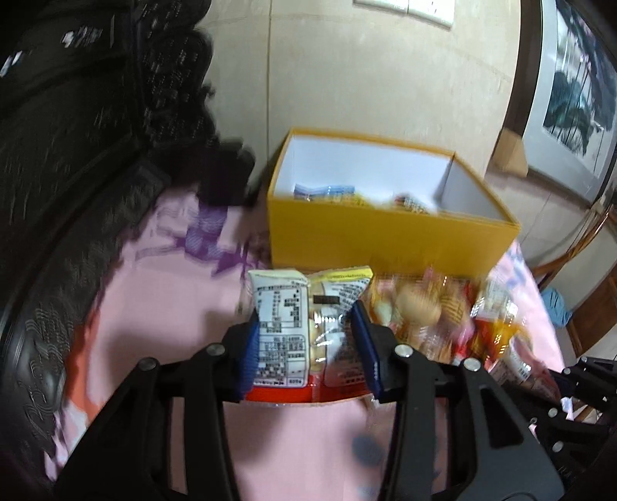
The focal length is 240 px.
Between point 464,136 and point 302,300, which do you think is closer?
point 302,300

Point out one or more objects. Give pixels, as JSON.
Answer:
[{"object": "black backpack", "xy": [77, 153]}]

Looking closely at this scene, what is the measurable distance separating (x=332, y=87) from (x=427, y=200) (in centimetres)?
29.3

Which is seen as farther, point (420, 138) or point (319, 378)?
point (420, 138)

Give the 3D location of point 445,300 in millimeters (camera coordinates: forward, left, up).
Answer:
(228, -154, -61)

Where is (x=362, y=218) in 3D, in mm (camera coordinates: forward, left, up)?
(227, -53, 27)

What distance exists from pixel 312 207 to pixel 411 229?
4.18 inches

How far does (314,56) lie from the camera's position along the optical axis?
289 millimetres

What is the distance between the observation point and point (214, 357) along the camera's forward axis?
0.07 metres

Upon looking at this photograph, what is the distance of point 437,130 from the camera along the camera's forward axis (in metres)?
0.36

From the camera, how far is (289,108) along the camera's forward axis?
35.5 cm

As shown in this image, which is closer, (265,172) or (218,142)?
(218,142)

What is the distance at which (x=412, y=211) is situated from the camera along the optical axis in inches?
8.52

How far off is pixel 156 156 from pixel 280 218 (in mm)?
275

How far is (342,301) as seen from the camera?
0.11 metres

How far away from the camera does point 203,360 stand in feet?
0.23

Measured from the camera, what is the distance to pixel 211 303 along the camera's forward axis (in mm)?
261

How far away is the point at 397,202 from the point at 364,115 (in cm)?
17.2
